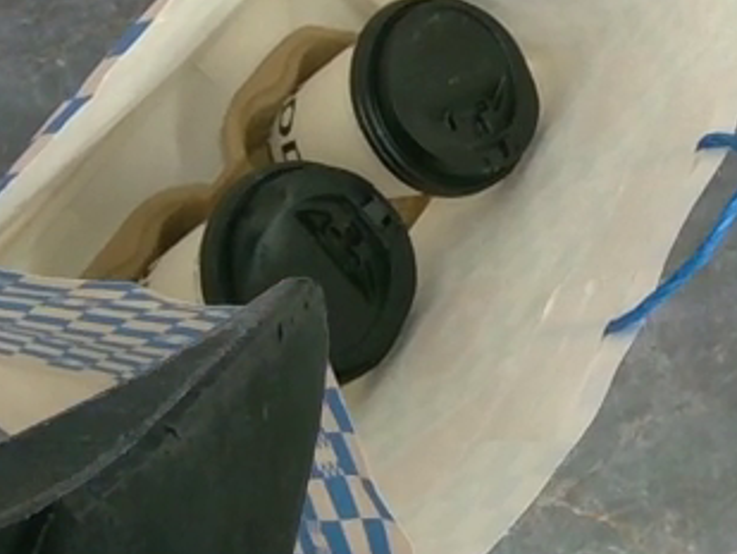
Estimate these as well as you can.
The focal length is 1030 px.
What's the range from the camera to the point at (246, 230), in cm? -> 38.8cm
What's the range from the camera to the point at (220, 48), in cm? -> 52.8cm
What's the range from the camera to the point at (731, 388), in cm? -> 63.3cm
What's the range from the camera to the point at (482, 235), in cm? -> 43.2cm
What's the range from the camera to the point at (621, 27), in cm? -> 43.0cm
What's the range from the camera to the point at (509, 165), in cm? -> 44.1cm
